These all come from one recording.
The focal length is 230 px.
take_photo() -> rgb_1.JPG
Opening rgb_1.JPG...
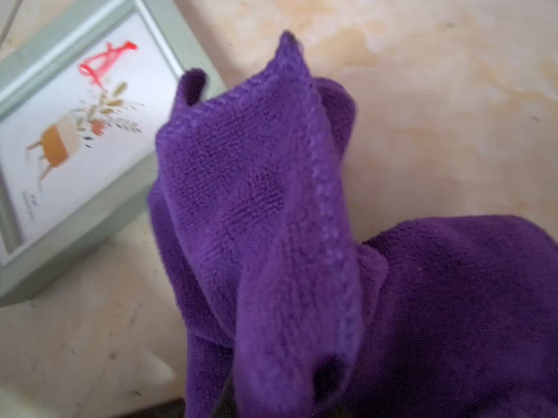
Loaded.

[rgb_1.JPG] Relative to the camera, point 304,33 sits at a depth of 149mm.
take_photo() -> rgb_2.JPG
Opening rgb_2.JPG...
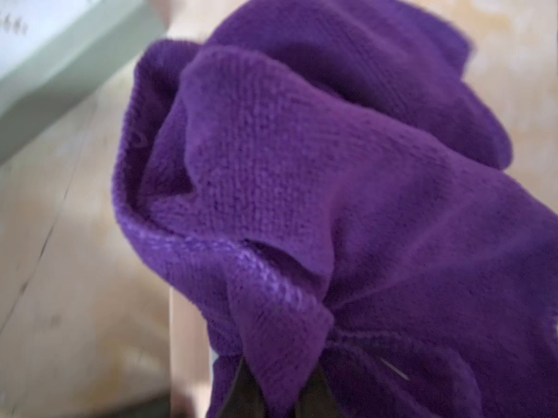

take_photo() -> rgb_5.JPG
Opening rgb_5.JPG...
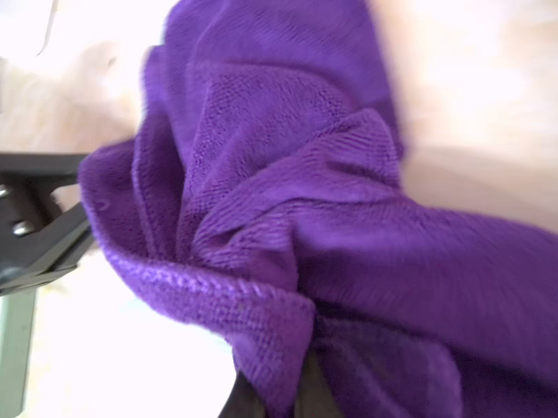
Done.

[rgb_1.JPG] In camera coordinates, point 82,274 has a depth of 151mm.
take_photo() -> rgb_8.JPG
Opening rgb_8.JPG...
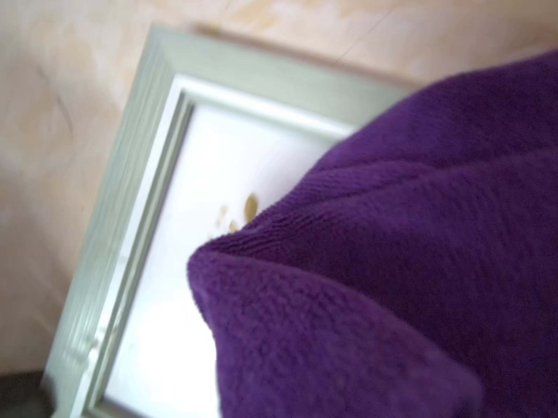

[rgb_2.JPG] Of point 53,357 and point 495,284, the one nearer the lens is point 495,284.
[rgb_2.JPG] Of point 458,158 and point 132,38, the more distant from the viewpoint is point 132,38.
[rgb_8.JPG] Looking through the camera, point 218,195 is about 119mm away.
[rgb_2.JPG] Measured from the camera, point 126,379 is 125mm away.
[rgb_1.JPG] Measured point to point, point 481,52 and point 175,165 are 171mm apart.
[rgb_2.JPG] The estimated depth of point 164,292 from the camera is 126mm.
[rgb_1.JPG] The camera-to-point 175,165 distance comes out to 79mm.
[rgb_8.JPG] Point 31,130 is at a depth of 139mm.
